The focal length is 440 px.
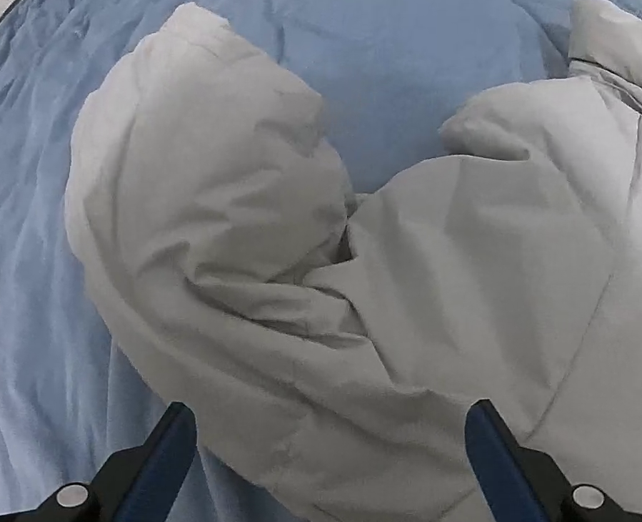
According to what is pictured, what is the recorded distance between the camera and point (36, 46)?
0.529 meters

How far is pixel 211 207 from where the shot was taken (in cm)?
16.6

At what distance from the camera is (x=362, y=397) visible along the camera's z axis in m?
0.155

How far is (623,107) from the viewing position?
20.3 centimetres

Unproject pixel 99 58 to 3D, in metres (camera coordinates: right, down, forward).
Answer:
(-0.261, -0.246, 0.446)

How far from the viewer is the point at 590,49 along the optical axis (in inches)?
10.00

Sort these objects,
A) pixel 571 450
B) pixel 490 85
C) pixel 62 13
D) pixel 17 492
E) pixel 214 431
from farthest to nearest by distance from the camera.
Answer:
pixel 62 13, pixel 490 85, pixel 17 492, pixel 214 431, pixel 571 450

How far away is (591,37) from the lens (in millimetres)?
251

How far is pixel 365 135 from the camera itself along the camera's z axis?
0.960 feet

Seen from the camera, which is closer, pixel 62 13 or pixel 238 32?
pixel 238 32

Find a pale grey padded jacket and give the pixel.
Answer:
(613, 284)

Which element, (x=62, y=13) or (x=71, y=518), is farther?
(x=62, y=13)

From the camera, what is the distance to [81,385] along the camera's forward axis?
24.0cm

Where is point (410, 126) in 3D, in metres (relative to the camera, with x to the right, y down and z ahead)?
(0.060, -0.091, 0.289)

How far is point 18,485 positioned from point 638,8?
27.36 inches

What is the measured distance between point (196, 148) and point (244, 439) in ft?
0.385

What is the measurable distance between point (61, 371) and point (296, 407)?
7.04 inches

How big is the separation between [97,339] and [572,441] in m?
0.261

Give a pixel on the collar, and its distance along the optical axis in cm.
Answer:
[626,48], 22.9 cm
